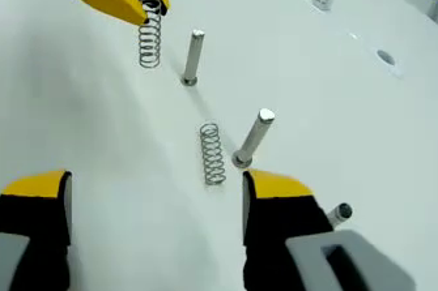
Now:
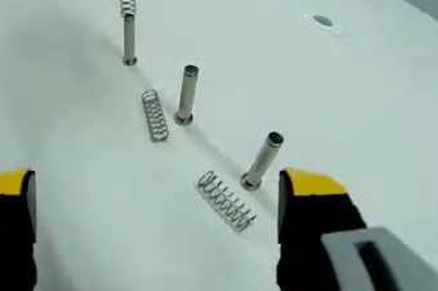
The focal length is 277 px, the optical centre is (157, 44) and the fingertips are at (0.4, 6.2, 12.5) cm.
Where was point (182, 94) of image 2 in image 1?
[249, 138]
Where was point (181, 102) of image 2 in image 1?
[245, 144]
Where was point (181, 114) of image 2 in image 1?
[240, 155]
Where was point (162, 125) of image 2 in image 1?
[218, 167]
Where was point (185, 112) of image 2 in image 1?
[245, 155]
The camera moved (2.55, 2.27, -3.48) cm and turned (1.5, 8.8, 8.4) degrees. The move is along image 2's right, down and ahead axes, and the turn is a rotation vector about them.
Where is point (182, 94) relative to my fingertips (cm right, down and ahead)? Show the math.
Match in image 1: (249, 138)
Lens distortion: too large to triangulate
Estimated depth: about 22.3 cm
Right of the camera = (x - centre x) * depth / focal length = (182 - 157) * 22.3 / 277 = 2.0 cm
Down from the camera = (y - centre y) * depth / focal length = (94 - 44) * 22.3 / 277 = 4.0 cm
Offset = (right, down, depth) - fingertips = (2.0, 4.0, 22.3) - (0.4, 6.2, 12.5) = (1.6, -2.2, 9.8) cm
Between the fingers? no
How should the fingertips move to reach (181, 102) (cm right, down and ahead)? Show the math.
Match in image 1: (245, 144)
Lens distortion: too large to triangulate
Estimated depth: about 22.9 cm
Right of the camera = (x - centre x) * depth / focal length = (181 - 157) * 22.9 / 277 = 2.0 cm
Down from the camera = (y - centre y) * depth / focal length = (102 - 44) * 22.9 / 277 = 4.8 cm
Offset = (right, down, depth) - fingertips = (2.0, 4.8, 22.9) - (0.4, 6.2, 12.5) = (1.6, -1.4, 10.4) cm
Between the fingers? no
